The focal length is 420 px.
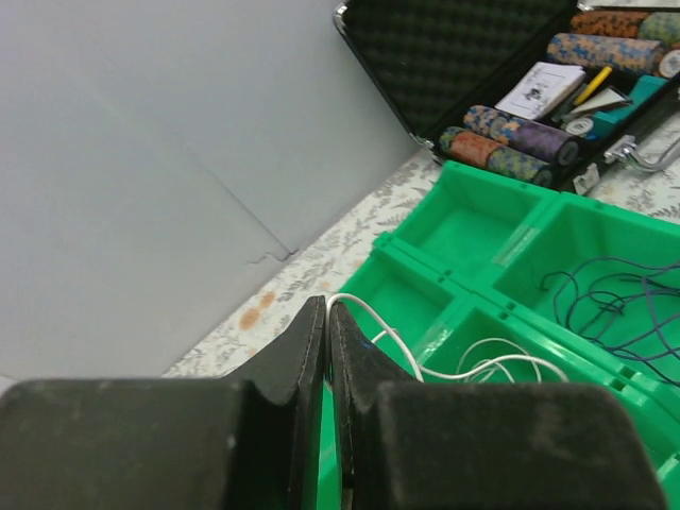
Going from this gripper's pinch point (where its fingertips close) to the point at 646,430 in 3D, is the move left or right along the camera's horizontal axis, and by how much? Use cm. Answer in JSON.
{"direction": "right", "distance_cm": 2.5}

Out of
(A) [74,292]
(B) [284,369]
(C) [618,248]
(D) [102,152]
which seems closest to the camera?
(B) [284,369]

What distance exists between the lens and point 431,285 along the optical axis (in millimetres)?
400

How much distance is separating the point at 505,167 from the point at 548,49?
0.22m

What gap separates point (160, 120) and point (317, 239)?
279 millimetres

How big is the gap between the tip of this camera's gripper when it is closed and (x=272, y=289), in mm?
510

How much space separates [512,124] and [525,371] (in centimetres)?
30.1

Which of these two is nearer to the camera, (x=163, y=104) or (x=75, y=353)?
(x=163, y=104)

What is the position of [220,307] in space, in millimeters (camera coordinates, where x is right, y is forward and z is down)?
(-178, 669, 78)

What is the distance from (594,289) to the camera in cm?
37.5

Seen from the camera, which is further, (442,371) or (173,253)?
(173,253)

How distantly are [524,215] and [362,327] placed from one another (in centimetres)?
36.8

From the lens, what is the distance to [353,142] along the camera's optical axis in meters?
0.62

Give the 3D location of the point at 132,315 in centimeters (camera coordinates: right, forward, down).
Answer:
(-29.7, 61.8, 8.4)

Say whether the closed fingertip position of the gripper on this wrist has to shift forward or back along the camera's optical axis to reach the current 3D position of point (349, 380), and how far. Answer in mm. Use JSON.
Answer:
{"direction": "back", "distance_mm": 72}

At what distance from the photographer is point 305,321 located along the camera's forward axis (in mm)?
117

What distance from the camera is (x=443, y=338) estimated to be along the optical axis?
345 millimetres

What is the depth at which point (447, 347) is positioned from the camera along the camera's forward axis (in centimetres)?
34.8

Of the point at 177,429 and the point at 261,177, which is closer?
the point at 177,429

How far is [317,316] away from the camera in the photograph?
0.12 meters

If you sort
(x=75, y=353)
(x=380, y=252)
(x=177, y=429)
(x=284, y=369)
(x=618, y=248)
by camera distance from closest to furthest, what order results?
(x=177, y=429) < (x=284, y=369) < (x=618, y=248) < (x=380, y=252) < (x=75, y=353)

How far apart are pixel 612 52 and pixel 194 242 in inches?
22.93

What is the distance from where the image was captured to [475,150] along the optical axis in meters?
0.51

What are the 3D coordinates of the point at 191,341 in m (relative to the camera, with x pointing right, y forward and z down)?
(-0.228, 0.679, 0.135)

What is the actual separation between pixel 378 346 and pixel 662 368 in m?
0.33

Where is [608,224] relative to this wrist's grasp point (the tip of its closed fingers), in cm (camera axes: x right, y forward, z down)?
(22.6, 18.6, -4.6)

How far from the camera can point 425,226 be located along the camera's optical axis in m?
0.52
